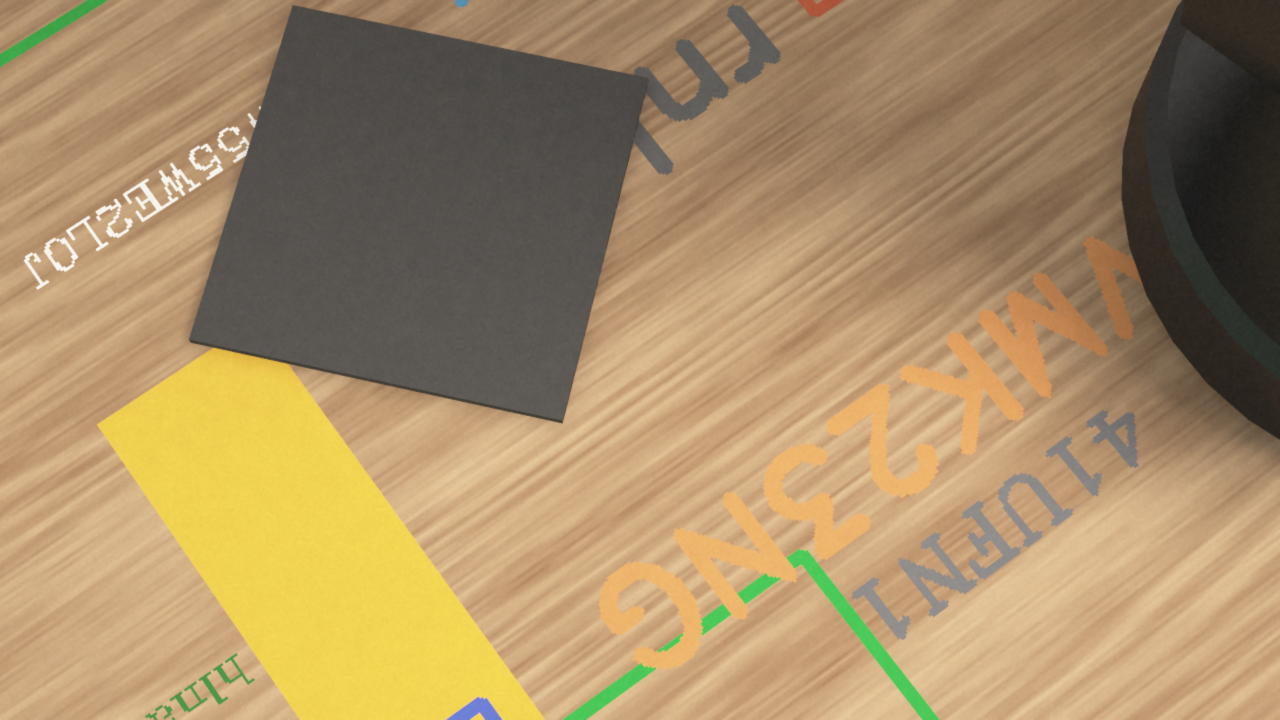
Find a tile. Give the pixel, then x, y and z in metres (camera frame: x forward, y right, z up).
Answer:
[423,213], at (0.537, -0.049, 0.033)

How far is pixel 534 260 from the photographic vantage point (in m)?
0.533

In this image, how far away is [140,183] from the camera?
1.778 ft

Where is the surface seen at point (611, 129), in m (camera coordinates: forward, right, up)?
(0.544, -0.007, 0.053)

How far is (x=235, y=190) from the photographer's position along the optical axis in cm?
53.9

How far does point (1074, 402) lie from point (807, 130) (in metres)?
0.088

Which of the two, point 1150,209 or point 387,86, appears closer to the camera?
point 1150,209

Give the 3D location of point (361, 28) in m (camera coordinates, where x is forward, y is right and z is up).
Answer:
(0.552, -0.065, 0.078)

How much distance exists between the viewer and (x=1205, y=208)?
501 millimetres

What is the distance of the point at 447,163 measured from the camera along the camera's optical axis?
1.774ft

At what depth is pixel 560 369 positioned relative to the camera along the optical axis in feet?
1.719

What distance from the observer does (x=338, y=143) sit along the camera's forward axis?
54.3 centimetres

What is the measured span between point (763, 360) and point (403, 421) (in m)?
0.082

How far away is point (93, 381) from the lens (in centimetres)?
52.6

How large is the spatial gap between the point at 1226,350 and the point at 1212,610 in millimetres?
56

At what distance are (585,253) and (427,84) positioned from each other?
0.056 metres

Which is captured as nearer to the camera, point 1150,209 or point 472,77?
point 1150,209

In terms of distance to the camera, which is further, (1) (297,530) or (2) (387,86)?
(2) (387,86)
